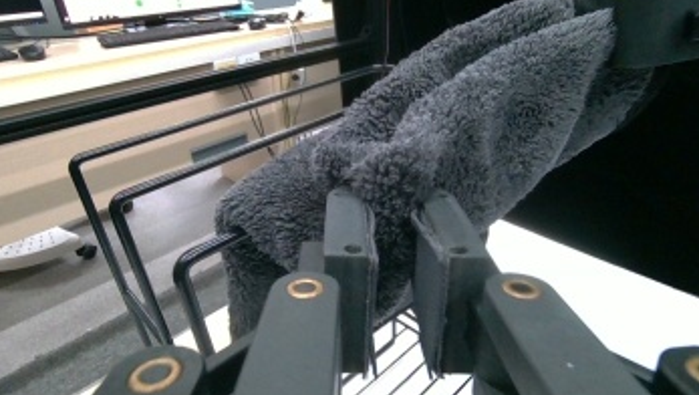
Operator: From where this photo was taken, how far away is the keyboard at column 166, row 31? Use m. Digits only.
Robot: 1.451
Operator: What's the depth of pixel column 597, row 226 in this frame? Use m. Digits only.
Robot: 1.167
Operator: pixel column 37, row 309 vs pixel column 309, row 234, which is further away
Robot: pixel column 37, row 309
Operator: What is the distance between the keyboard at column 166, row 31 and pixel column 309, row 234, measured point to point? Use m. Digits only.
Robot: 1.582
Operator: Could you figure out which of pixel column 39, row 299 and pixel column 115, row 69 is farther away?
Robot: pixel column 39, row 299
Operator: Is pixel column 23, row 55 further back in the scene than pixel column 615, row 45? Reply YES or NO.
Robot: YES
